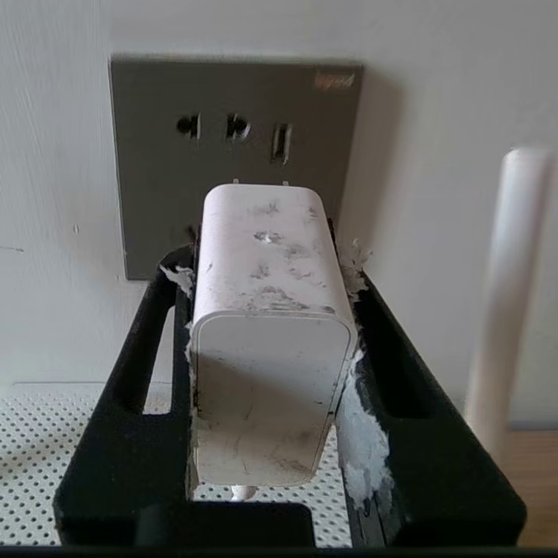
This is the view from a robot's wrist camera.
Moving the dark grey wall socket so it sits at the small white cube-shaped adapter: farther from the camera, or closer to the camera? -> closer
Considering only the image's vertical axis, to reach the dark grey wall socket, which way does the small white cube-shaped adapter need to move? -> up
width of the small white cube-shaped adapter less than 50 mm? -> Yes
